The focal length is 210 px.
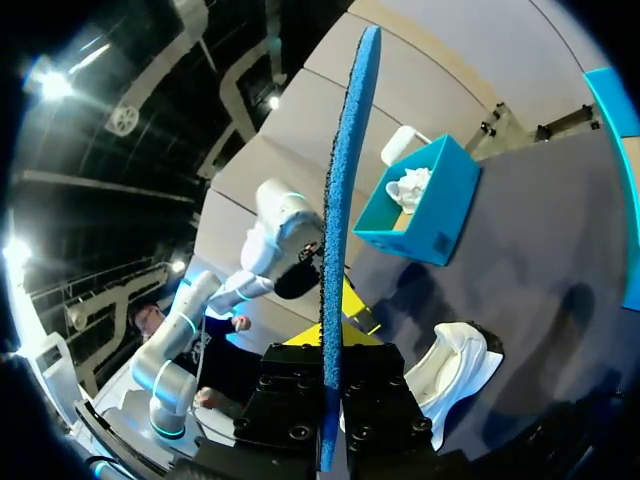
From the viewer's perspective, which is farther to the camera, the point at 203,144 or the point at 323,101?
the point at 203,144

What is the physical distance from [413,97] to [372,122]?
0.50m

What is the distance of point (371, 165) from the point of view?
6.190ft

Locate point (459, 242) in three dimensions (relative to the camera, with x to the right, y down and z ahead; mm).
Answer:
(291, -8, 427)

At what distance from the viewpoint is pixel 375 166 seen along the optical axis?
1890 mm

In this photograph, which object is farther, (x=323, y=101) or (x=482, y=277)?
(x=323, y=101)

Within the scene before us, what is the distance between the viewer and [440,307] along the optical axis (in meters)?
0.39

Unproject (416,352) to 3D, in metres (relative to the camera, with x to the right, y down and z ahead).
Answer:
(0.171, 0.221, 0.374)

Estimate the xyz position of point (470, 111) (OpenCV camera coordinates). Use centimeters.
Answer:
(139.3, -137.2, 148.0)

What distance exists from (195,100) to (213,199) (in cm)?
361.1

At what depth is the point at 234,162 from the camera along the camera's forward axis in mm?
1603

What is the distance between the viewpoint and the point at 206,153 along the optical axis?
441.2 centimetres

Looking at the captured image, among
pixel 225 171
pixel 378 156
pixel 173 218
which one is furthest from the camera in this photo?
pixel 173 218

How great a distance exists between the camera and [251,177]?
1.64 m

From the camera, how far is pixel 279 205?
0.37 m

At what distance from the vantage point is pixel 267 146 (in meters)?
1.75

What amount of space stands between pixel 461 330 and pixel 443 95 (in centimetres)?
219.7

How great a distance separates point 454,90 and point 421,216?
204.1 centimetres

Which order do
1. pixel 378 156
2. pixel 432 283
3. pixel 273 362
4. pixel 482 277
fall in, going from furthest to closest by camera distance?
pixel 378 156 > pixel 432 283 > pixel 482 277 > pixel 273 362

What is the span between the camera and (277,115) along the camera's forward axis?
168.1 centimetres

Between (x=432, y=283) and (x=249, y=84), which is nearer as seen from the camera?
(x=432, y=283)

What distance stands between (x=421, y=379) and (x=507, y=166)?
1.632ft

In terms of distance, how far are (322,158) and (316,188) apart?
1.043ft
